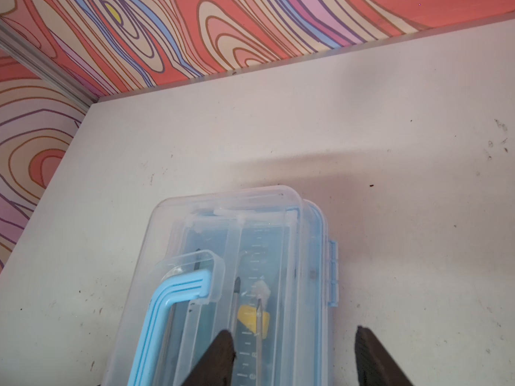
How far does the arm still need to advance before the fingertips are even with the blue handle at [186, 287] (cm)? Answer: 7.4 centimeters
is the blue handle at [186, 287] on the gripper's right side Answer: no
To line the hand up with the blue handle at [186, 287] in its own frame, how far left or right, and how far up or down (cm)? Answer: 7.3 centimeters left, then 4.6 centimeters down
